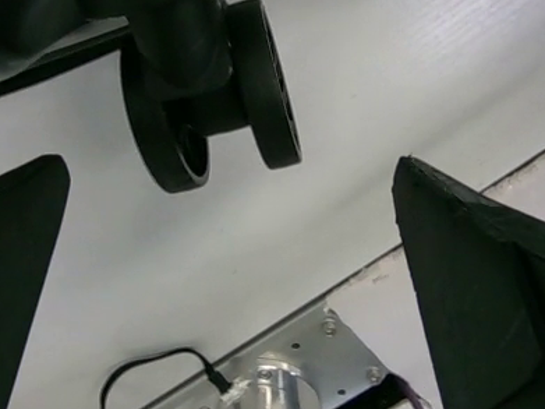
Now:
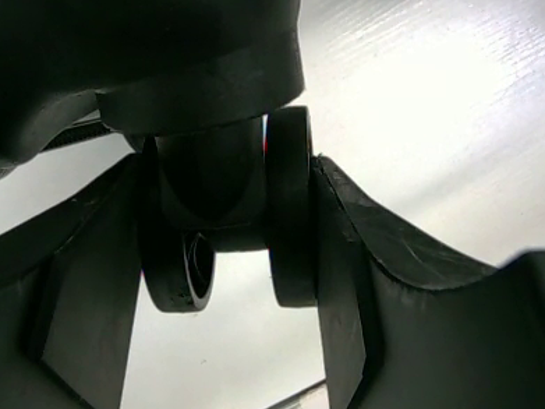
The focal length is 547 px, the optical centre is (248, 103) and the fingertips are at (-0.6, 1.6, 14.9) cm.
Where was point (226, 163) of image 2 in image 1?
[191, 36]
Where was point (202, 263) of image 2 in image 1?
[196, 149]
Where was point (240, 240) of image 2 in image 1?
[224, 121]
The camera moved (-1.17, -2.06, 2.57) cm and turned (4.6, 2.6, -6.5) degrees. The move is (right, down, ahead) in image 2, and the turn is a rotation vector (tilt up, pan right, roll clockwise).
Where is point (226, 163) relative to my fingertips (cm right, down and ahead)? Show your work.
In image 1: (191, 36)
Lens distortion: small
With the camera's turn undone = (191, 36) rotated by (-4.6, -2.6, 6.5) degrees = (172, 73)
Shift in y = 73 - 163 = -90 px
Pixels from centre = 73 - 103 = -30 px
Depth = (focal length * move down - pixels from centre * move ahead) / shift = (547 * (-2.06) - (-30) * 2.57) / (-90) = (-1126.82 - (-77.1)) / (-90) = -1049.72 / (-90) = 11.7 cm
Right of the camera = (x - centre x) * depth / focal length = (226 - 248) * 11.7 / 547 = -0.5 cm
Down from the camera = (y - centre y) * depth / focal length = (163 - 103) * 11.7 / 547 = 1.3 cm
Offset = (right, down, depth) - fingertips = (-0.5, 1.3, 11.7) - (-0.6, 1.6, 14.9) = (0.1, -0.3, -3.2) cm
Would closing now pinch that exact spot? no
